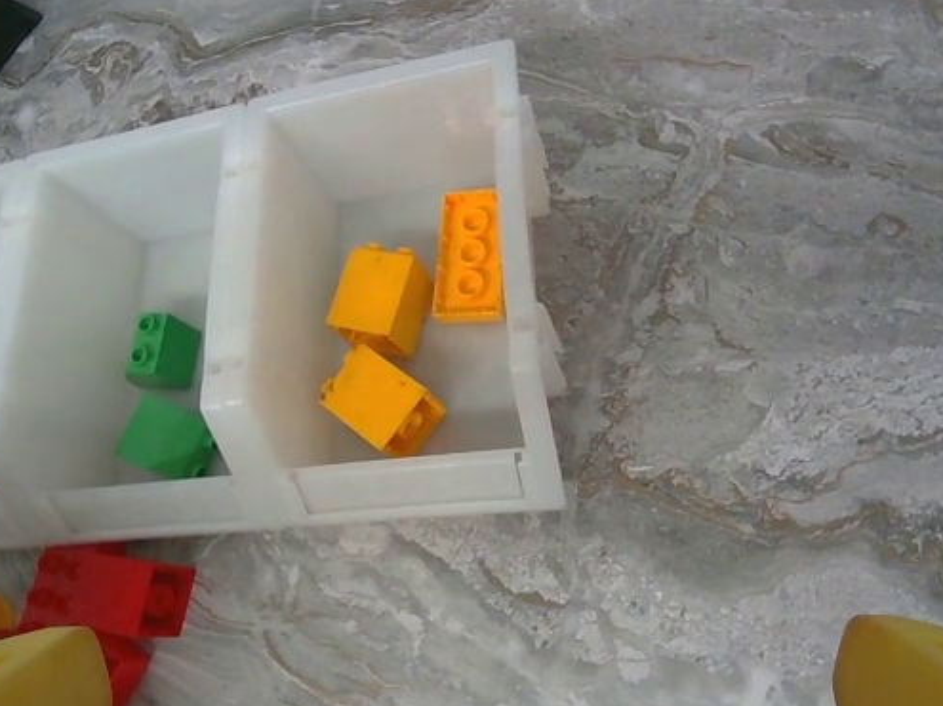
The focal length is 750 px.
**Question:** does the gripper need to shift left to line up with the small green plastic brick at [166, 442]
**Answer:** Yep.

**Question:** How far in front of the tool tip does the small green plastic brick at [166, 442] sit along the approach axis, ignoring sideways offset?
**Answer:** About 230 mm.

